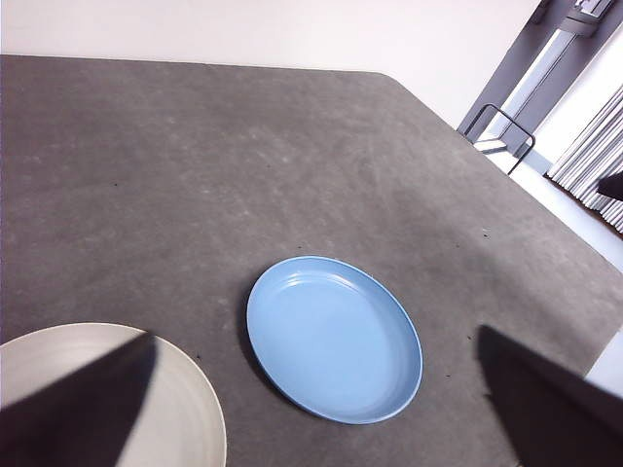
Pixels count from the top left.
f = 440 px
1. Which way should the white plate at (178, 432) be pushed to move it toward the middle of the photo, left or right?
right
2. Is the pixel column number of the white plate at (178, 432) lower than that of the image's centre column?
yes
